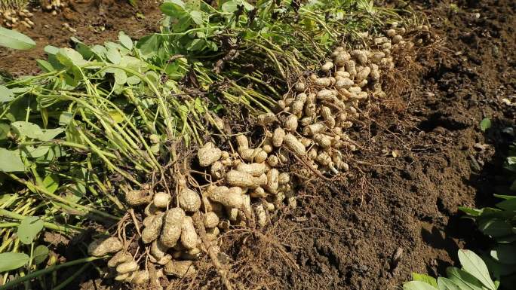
I'm about to grab the green stem at pixel (60, 198). How wide is it in meters? Reply in plain English.
Answer:
A grasp on the green stem at pixel (60, 198) requires a jaw opening of about 0.005 meters.
In the real world, how wide is the ridged peanut shell at pixel (172, 227) in meters? Reply in plain English.
Answer:
From the image, the width of the ridged peanut shell at pixel (172, 227) is estimated at 0.016 meters.
Where along the depth axis is the green stem at pixel (60, 198), counting from the camera in meters? Reply in plain English.
Answer:
As far as I can tell, the green stem at pixel (60, 198) is 0.365 meters from the camera.
What's the depth to the ridged peanut shell at pixel (172, 227) in meters? Reply in plain English.
Answer:
The camera sees the ridged peanut shell at pixel (172, 227) at a depth of 0.332 meters.
So how long's the ridged peanut shell at pixel (172, 227) in meters? Reply in plain English.
Answer:
The length of the ridged peanut shell at pixel (172, 227) is about 0.036 meters.
What depth does the camera see the green leaf at pixel (35, 131) at in meters? Reply in plain English.
Answer:
The estimated depth of the green leaf at pixel (35, 131) from the camera is 0.381 meters.
The green leaf at pixel (35, 131) — how long is it in meters? Reply in plain English.
Answer:
A ruler laid along the green leaf at pixel (35, 131) would read about 0.052 meters.
